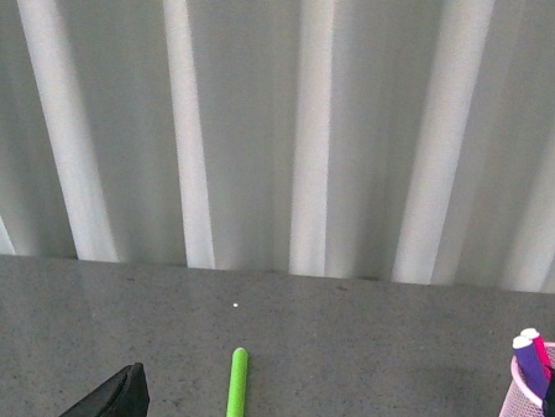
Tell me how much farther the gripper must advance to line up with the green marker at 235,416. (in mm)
248 millimeters.
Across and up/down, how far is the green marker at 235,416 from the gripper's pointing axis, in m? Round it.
Left: 0.06 meters and down: 0.26 meters.
